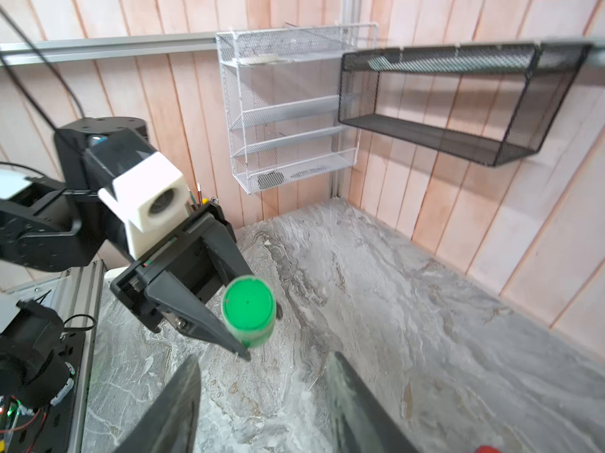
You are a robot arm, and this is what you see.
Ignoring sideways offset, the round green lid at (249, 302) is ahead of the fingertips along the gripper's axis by 5.1 centimetres.
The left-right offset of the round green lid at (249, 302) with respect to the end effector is 1.1 centimetres to the left.
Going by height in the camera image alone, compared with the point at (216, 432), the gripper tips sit higher.
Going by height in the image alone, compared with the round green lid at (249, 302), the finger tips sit lower.
